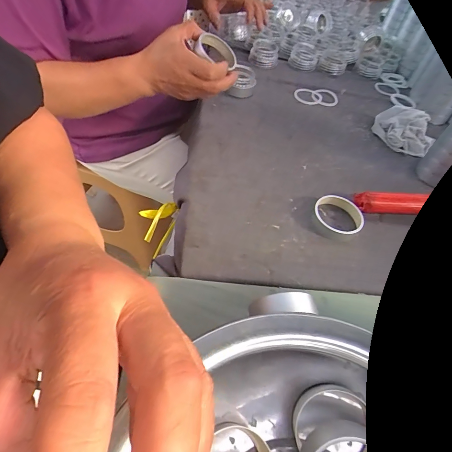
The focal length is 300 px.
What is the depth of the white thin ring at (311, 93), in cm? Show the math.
Edges: (293, 94), (322, 99)
True span ~ 5.8 cm
Apparent span = sqrt((322 - 293)**2 + (99 - 94)**2) = 29 px
Distance from the camera = focal length * true span / apparent span = 300 * 5.8 / 29 = 60.0 cm
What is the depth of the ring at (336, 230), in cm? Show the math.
Edges: (313, 219), (364, 219)
True span ~ 6.8 cm
Apparent span = 364 - 313 = 51 px
Distance from the camera = focal length * true span / apparent span = 300 * 6.8 / 51 = 40.0 cm
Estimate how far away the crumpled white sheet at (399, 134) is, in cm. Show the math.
Edges: (371, 129), (427, 129)
True span ~ 9.5 cm
Apparent span = 427 - 371 = 56 px
Distance from the camera = focal length * true span / apparent span = 300 * 9.5 / 56 = 50.9 cm
